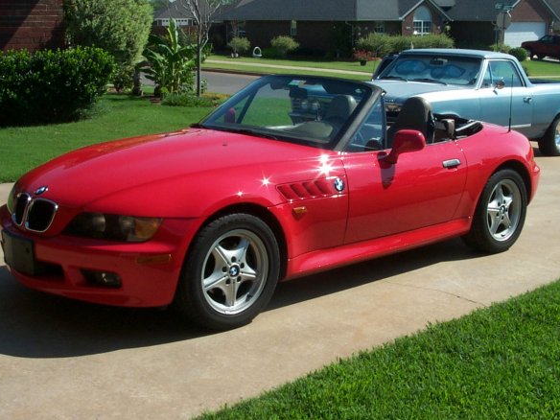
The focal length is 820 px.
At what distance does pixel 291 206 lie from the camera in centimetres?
524

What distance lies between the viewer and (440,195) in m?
6.30

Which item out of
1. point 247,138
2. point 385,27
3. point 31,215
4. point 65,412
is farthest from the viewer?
point 385,27

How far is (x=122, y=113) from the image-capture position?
52.1 ft

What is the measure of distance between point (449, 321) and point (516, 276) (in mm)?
1469

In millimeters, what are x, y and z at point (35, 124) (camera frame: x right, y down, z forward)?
(-4122, -1450, 13895)

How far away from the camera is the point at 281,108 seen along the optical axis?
6305mm

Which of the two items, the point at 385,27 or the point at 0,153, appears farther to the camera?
the point at 385,27

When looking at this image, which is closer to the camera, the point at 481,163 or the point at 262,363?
the point at 262,363

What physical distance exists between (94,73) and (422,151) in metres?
9.05

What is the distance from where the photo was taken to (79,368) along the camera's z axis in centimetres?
444

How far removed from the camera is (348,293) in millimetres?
5901

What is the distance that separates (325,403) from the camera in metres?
3.95

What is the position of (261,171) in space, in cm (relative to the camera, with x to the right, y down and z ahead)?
(-12, -24, 519)

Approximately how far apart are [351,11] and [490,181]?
166ft

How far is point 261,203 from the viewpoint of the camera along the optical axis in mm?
5054

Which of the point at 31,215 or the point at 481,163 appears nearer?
the point at 31,215

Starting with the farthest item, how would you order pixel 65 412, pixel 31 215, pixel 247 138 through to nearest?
pixel 247 138, pixel 31 215, pixel 65 412

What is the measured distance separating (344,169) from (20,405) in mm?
2638

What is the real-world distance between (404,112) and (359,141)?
726 millimetres

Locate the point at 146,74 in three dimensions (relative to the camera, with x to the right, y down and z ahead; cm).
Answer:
(-329, -333, 2022)

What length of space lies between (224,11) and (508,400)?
62328 mm

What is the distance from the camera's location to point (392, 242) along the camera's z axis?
6035mm
